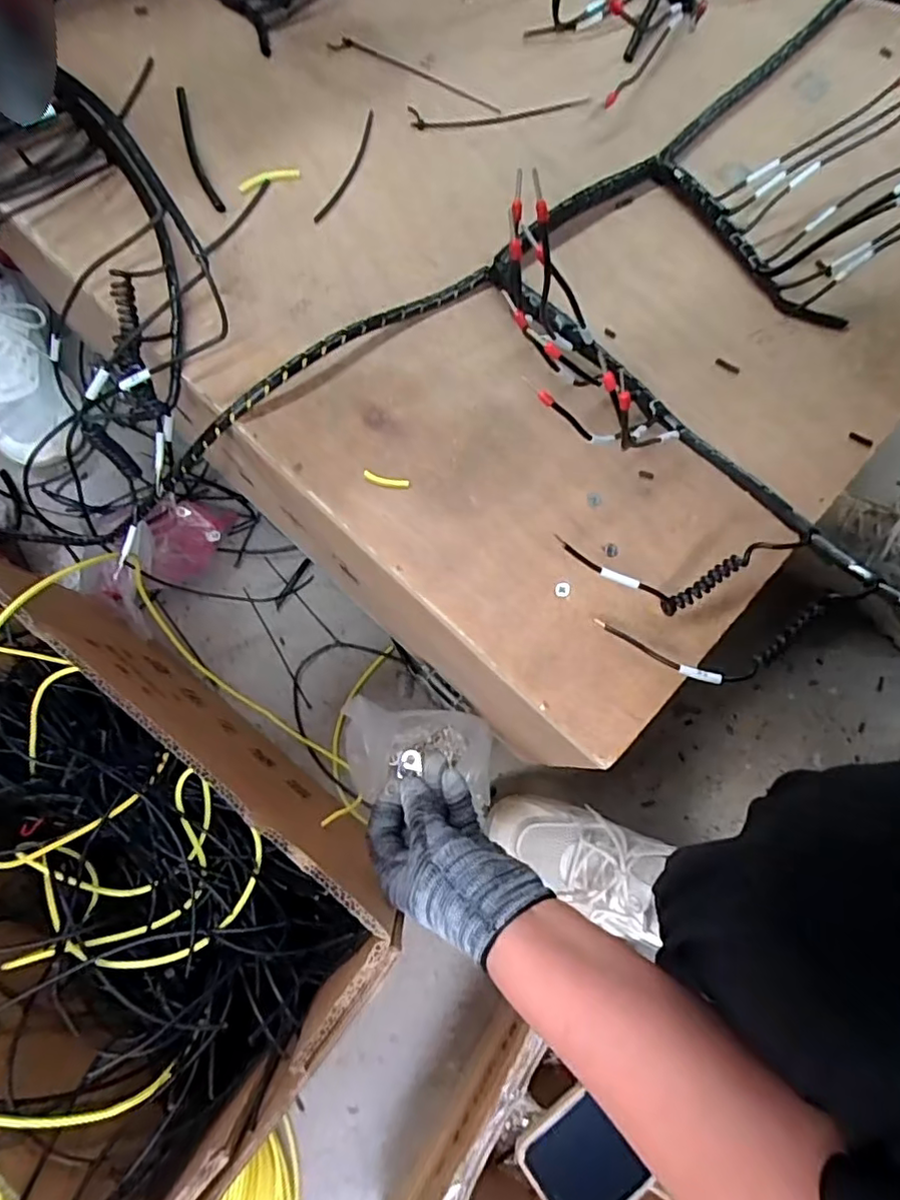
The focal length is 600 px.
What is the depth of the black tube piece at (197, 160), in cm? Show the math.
Edges: (176, 86), (220, 214)
Physical size ≈ 8.8 cm
Size in pixels = √((220 − 176)² + (214 − 86)²) = 135 px
Depth = focal length × physical size / size in pixels = 600 × 8.8 / 135 = 39.1 cm
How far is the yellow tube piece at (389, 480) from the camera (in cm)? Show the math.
Edges: (363, 475), (409, 487)
Physical size ≈ 2.8 cm
Size in pixels = √((409 − 363)² + (487 − 475)²) = 48 px
Depth = focal length × physical size / size in pixels = 600 × 2.8 / 48 = 35.0 cm
